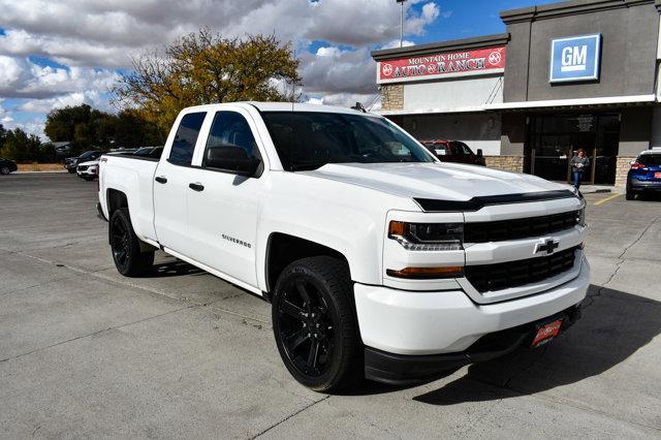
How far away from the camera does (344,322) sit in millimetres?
2971

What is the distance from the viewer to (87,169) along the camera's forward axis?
27.5 m

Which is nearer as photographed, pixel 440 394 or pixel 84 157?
pixel 440 394

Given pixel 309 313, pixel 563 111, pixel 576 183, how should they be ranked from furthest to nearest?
pixel 563 111 → pixel 576 183 → pixel 309 313

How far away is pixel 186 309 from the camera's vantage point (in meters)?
5.02

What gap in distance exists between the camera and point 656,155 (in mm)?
15688

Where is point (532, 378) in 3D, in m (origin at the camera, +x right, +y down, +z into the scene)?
(1.37, 1.07, 3.62)

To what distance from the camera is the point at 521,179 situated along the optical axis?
362 cm

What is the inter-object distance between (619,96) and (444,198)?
69.4ft

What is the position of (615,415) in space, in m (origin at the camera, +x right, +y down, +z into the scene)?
(1.67, 1.15, 3.14)

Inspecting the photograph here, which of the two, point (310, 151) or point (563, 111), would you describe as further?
point (563, 111)

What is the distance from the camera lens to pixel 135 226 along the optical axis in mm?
5742

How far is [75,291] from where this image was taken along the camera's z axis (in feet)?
18.6

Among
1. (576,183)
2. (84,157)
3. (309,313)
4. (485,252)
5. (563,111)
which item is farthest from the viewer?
(84,157)

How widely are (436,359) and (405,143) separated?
95.8 inches

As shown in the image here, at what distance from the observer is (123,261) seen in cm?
621

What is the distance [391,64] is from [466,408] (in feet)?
83.9

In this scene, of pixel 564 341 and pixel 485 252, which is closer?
pixel 485 252

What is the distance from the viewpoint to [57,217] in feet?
39.3

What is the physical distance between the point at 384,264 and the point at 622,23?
2224 cm

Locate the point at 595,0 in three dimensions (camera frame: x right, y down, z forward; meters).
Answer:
(10.30, -8.53, 20.78)

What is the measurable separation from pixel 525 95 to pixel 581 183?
452cm

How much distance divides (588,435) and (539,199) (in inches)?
52.3
